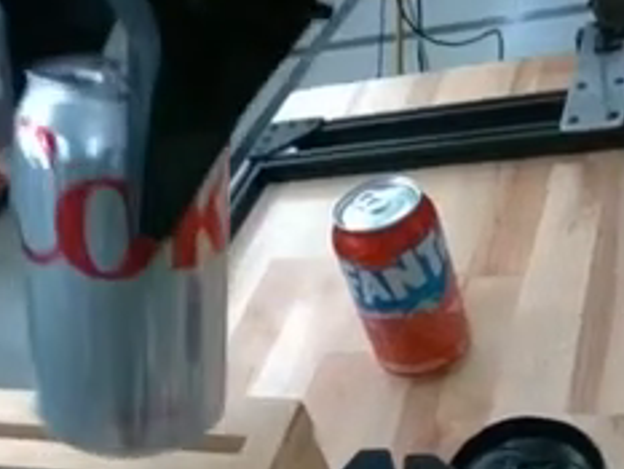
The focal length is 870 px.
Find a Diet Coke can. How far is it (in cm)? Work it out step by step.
Location: (124, 290)
Edge pixels: (119, 71), (119, 454)
Span in the image = 454 − 71 = 383 px
Actual span ≈ 11.8 cm
Distance from the camera = focal length × actual span / span in the image = 870 × 11.8 / 383 = 26.8 cm
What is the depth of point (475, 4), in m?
3.119
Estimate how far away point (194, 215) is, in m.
0.261
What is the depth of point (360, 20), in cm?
341.8
